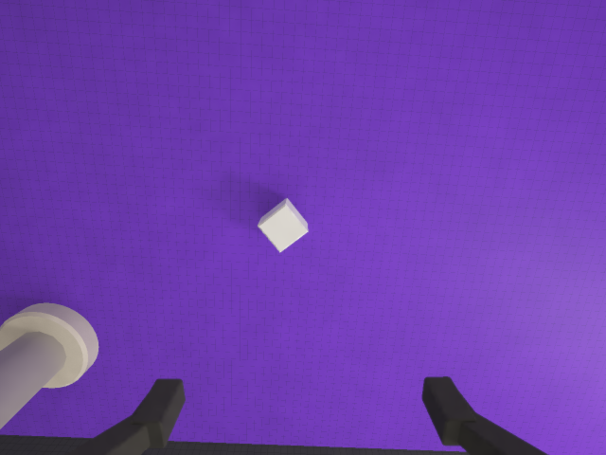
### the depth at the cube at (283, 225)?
26.3 cm

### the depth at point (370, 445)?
37.0 cm

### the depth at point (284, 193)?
28.7 cm

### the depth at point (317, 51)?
25.6 cm

